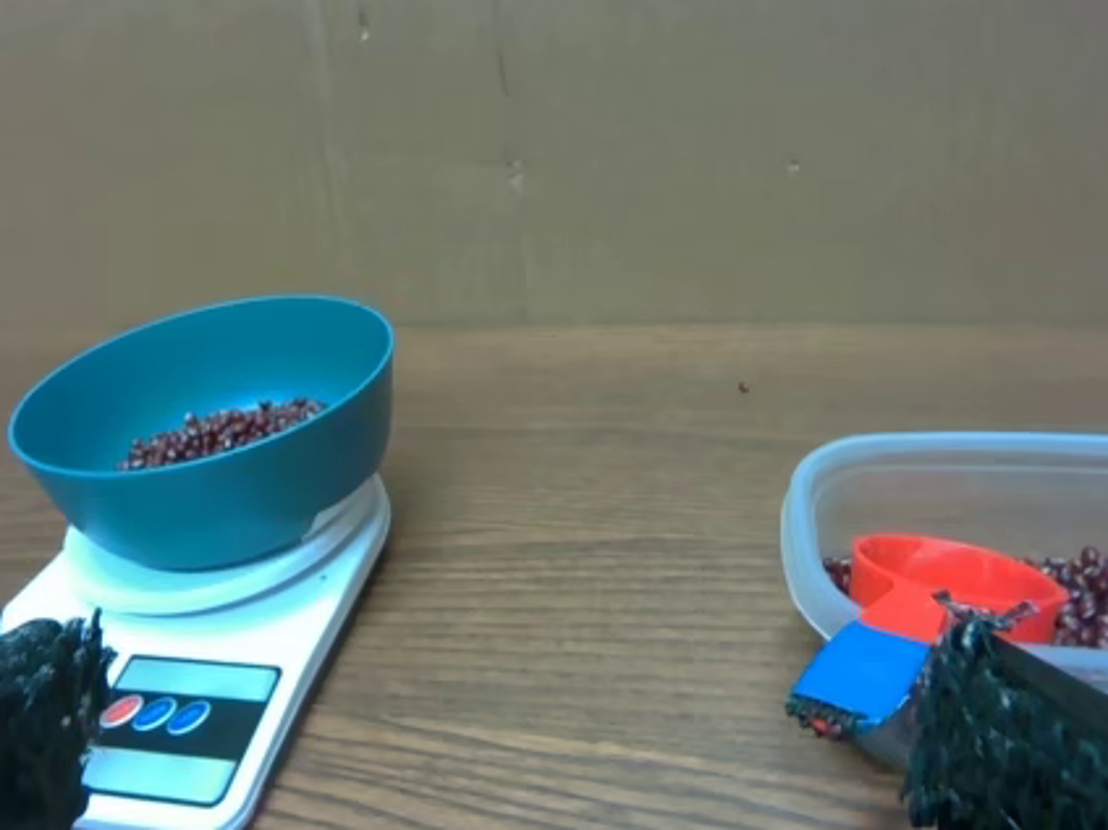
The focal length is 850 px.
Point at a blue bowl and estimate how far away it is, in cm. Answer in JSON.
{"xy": [203, 514], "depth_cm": 32.3}
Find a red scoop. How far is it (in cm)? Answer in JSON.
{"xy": [941, 559], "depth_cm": 29.8}
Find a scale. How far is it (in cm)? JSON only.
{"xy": [221, 637], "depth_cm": 33.9}
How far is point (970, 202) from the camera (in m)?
0.544
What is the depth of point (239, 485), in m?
0.322
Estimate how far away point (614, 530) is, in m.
0.412
